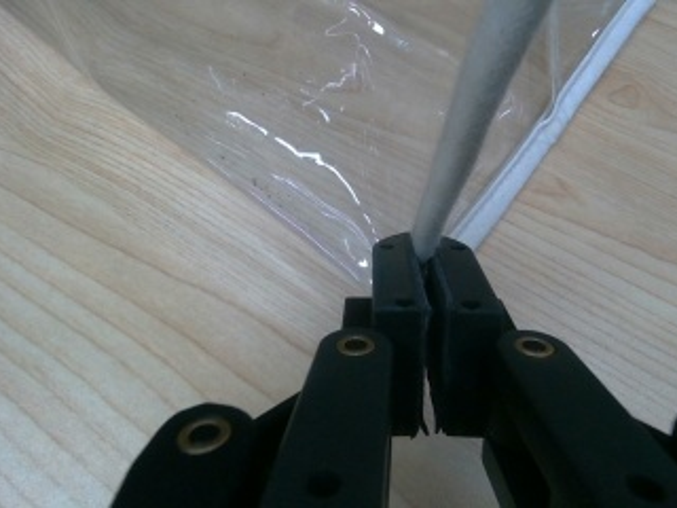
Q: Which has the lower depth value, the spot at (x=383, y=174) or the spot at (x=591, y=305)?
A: the spot at (x=591, y=305)
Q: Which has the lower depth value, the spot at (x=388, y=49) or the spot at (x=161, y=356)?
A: the spot at (x=161, y=356)
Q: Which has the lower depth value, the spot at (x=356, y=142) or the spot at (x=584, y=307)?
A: the spot at (x=584, y=307)
